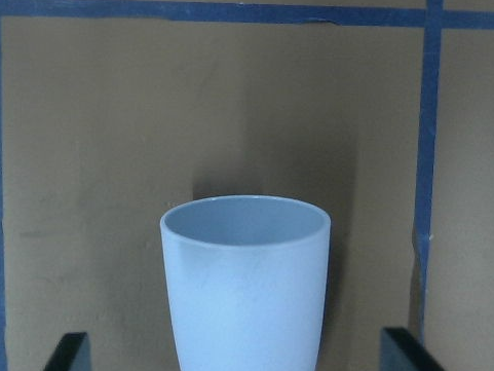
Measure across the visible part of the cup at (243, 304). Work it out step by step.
Physical size ≈ 6.9 cm
Endpoints: (169, 304), (323, 304)
Size in pixels = 323 - 169 = 154 px
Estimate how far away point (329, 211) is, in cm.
26.9
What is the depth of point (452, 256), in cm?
27.7
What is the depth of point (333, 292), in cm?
27.5
